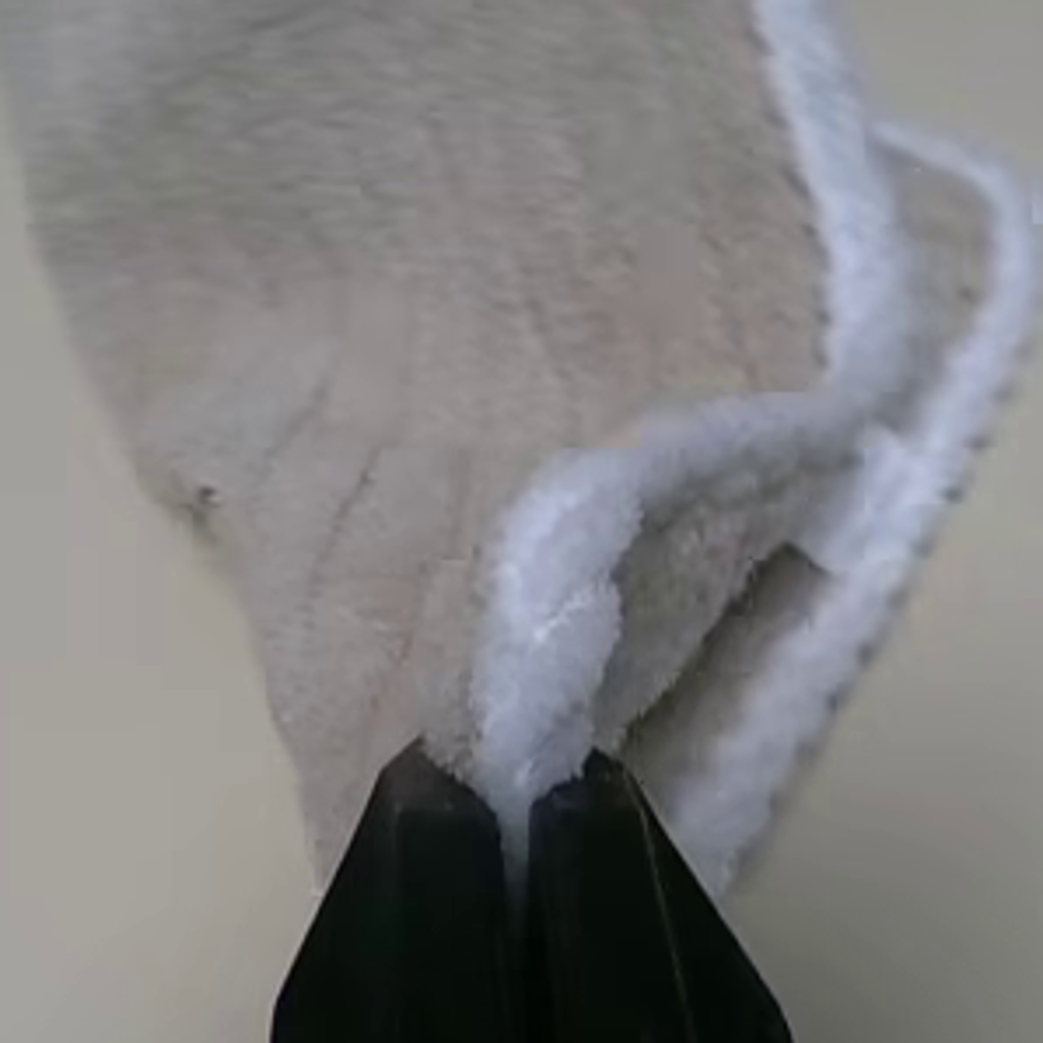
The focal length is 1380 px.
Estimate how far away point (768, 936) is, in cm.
17.0
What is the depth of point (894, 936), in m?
0.166
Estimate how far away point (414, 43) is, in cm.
21.6
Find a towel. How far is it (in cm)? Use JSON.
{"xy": [505, 267], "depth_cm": 20.6}
